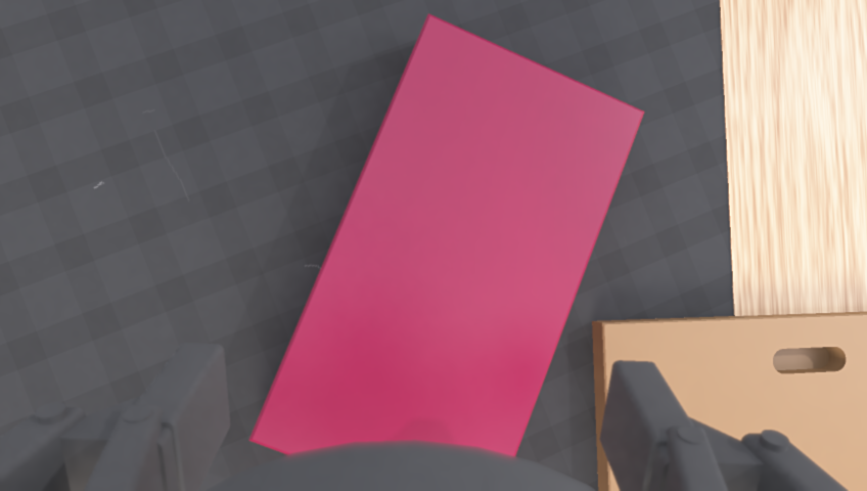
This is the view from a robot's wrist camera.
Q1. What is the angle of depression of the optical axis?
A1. roughly 82 degrees

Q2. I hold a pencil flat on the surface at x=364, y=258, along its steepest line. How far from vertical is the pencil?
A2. roughly 90 degrees

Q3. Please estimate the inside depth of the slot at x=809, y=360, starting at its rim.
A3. roughly 0.3 inches

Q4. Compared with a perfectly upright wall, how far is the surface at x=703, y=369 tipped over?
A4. roughly 90 degrees

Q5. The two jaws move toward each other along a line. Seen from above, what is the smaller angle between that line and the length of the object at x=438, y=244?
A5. roughly 70 degrees

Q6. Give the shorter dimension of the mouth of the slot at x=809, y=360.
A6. roughly 0.3 inches

